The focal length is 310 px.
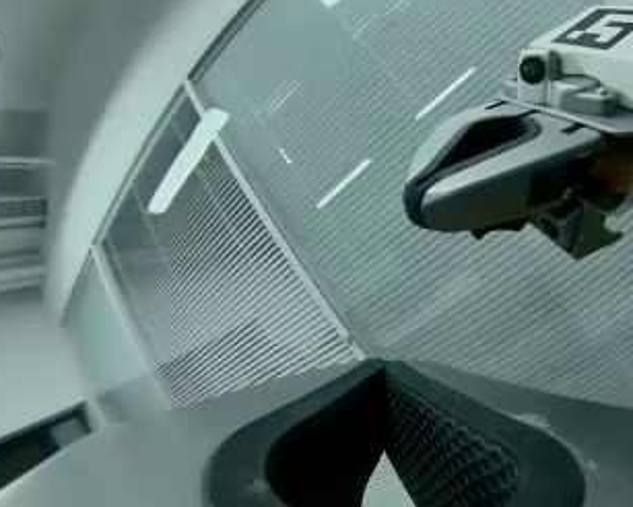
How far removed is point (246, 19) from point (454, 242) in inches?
42.80

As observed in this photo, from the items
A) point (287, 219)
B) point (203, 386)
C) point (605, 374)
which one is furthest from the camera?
point (203, 386)

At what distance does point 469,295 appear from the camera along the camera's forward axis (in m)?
0.768

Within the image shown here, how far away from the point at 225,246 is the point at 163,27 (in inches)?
42.57

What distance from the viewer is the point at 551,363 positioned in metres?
0.677

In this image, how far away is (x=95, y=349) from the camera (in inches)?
81.67

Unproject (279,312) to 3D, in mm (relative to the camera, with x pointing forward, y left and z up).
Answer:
(1088, 129, -203)

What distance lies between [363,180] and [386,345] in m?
0.499

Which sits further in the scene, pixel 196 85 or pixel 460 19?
pixel 196 85

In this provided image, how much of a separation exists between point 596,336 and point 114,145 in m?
2.166

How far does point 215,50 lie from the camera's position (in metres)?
1.069

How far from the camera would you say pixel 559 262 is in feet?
2.069

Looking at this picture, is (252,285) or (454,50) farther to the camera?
(252,285)

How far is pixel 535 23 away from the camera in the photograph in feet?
1.773

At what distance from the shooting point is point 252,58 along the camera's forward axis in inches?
39.27

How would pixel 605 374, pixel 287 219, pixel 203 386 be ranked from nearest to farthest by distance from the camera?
1. pixel 605 374
2. pixel 287 219
3. pixel 203 386

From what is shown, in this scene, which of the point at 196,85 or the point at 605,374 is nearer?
the point at 605,374

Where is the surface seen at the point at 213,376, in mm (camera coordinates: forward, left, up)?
(1359, 461, -544)

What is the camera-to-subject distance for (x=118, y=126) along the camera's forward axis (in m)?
1.467

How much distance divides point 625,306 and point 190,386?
173.3 cm

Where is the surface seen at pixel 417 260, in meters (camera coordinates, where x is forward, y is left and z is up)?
(0.828, -0.276, -0.024)

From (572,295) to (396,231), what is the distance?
500 millimetres

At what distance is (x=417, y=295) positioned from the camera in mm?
844
